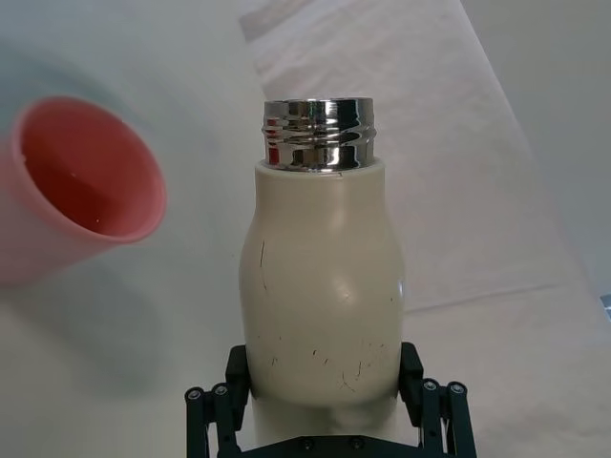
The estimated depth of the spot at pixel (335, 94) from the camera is 0.606 meters.
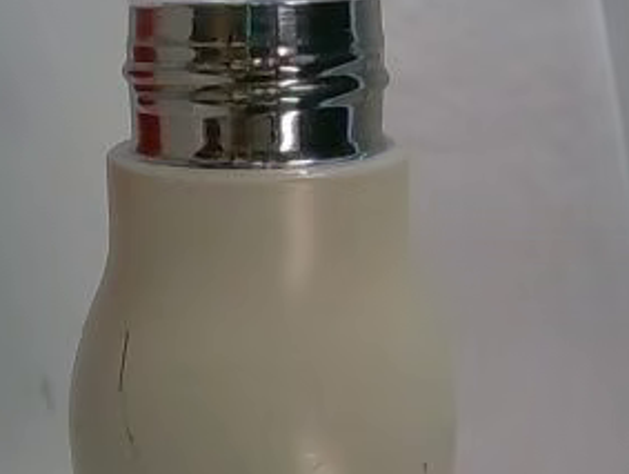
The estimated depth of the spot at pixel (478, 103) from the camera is 0.606 meters.
